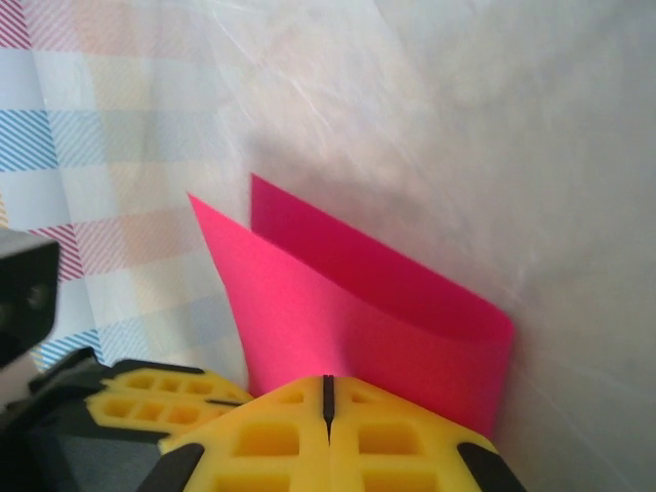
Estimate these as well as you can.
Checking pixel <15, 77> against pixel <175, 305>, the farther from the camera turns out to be pixel <15, 77>.
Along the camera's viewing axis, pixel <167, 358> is 0.276 meters out.
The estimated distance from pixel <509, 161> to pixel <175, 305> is 0.210 meters.
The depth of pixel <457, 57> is 0.067 meters.
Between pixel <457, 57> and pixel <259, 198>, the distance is 0.076 meters.
